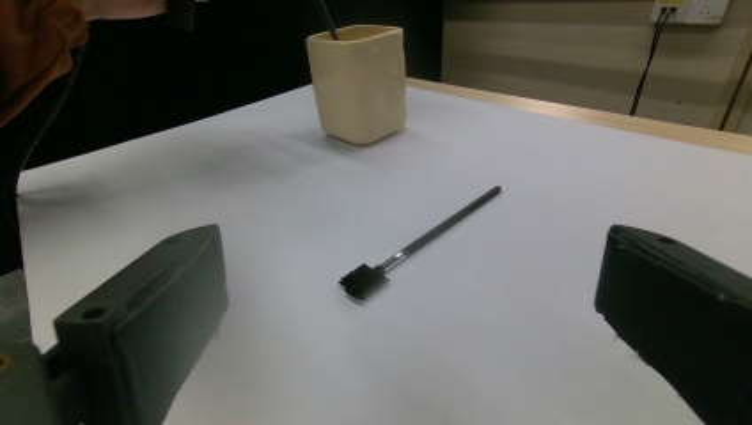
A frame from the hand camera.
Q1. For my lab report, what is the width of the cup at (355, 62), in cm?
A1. 9.7 centimeters, roughly.

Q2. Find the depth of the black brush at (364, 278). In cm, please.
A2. Somewhere near 24.5 centimeters.

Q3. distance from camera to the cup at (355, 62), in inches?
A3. About 14.5 inches from the camera.

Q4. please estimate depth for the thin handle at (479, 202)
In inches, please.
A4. 12.0 inches or so.

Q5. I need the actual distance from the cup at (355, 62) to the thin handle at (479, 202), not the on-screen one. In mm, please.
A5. 181 millimeters

